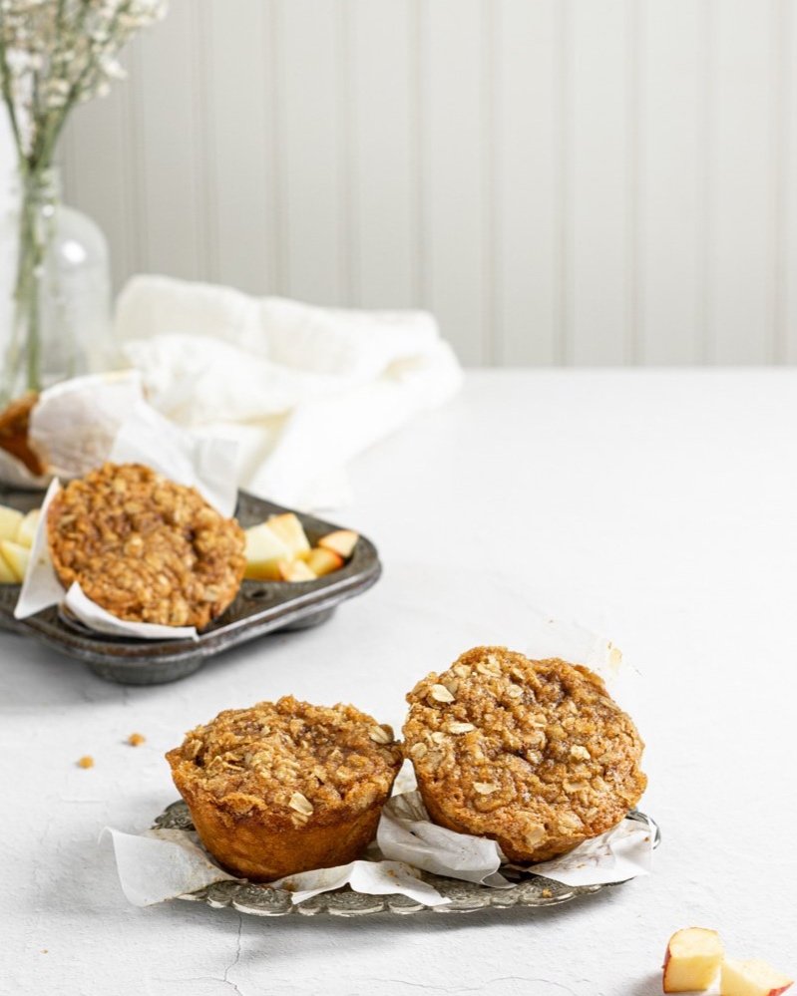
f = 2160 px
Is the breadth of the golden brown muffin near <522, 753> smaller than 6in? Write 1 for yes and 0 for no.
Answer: 1
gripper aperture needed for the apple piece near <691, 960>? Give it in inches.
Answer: about 0.8in
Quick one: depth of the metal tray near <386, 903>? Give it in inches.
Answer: about 25.8in
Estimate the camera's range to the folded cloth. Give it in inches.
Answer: about 49.1in
